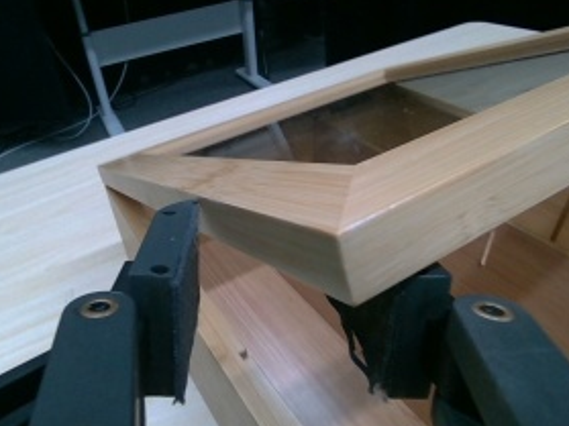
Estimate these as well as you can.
Give the 3D distance separating pixel (357, 394) and pixel (92, 58). A rough figure will do. Answer in a sentence.
Answer:
Measured point to point, pixel (357, 394) and pixel (92, 58) are 2.0 meters apart.
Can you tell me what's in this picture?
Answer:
A dark two-fingered gripper is at the corner of a light wooden box's raised lid, which has a see-through panel, on a pale tabletop.
Which has more distance from the camera: the box wall at pixel (247, 329) or pixel (68, 115)? Answer in a sentence.
Answer:
Given pixel (68, 115) and the box wall at pixel (247, 329), the farther one from the lens is pixel (68, 115).
Pixel (274, 76) is how far from the camera? A rough figure will do. Answer in a sentence.
Answer:
The camera sees pixel (274, 76) at a depth of 2.4 meters.
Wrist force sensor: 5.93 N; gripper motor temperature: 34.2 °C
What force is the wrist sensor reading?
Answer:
5.93 N
how far is the box wall at pixel (247, 329) from pixel (274, 76) in real life
A rough figure will do. Answer in a sentence.
Answer:
In the real scene, pixel (274, 76) and the box wall at pixel (247, 329) are separated by 2.3 meters, point to point.
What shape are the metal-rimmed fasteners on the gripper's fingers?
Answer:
They are round.
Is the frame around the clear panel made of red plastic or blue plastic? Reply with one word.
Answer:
Wood
